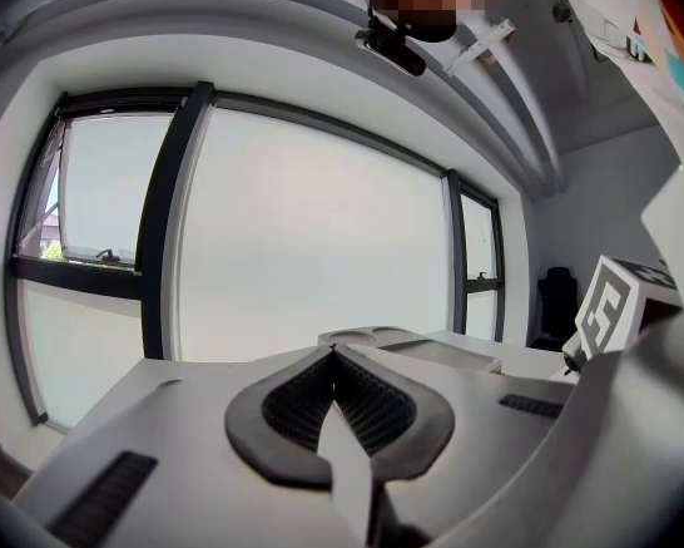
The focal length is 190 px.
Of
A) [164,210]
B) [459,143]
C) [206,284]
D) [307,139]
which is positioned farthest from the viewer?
[459,143]

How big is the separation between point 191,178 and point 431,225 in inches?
53.65

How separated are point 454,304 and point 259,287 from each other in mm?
1255

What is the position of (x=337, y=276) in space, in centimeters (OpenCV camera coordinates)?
(-2.0, 1.2, 86.8)

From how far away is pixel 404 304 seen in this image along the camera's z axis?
106.8 cm

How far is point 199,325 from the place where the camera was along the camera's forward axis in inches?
23.71

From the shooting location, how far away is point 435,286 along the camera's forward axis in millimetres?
1206

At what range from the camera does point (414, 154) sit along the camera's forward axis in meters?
1.069

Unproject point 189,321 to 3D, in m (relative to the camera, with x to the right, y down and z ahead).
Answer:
(-0.566, 0.193, 0.584)

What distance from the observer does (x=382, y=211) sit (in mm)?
996

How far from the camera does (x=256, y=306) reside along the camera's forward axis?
70.2 centimetres

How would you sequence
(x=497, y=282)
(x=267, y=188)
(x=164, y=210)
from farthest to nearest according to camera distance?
(x=497, y=282) > (x=267, y=188) > (x=164, y=210)

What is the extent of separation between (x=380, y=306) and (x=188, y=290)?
2.863ft

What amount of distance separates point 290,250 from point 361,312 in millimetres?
459

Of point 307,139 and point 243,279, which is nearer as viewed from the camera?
point 243,279

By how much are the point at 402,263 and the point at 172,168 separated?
116.5 centimetres

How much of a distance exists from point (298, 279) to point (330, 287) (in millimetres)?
150

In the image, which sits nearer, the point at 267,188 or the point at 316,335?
the point at 267,188

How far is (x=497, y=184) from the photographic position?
132.5 centimetres

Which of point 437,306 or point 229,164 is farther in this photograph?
point 437,306

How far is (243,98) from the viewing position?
58.7cm

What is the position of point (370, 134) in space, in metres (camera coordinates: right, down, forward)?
(0.171, -0.784, 0.905)

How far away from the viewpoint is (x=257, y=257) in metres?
0.703
